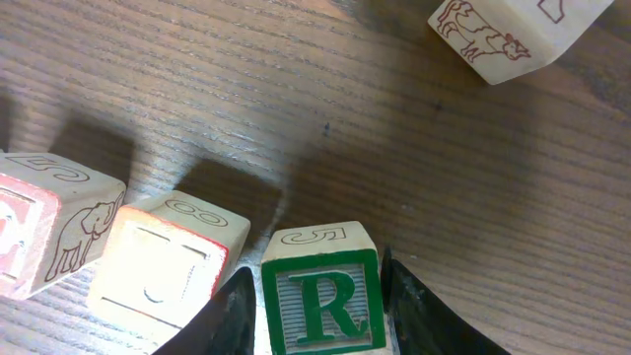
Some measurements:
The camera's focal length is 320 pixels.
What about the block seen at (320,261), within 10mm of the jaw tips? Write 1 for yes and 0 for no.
0

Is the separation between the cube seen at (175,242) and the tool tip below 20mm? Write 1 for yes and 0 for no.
0

